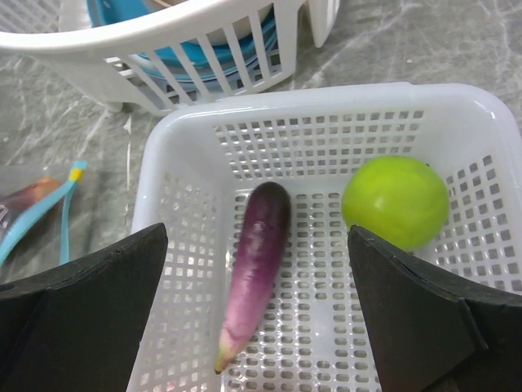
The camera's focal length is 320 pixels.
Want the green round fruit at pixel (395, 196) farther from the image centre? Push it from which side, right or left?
left

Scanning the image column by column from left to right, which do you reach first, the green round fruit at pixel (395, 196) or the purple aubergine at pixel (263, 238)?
the purple aubergine

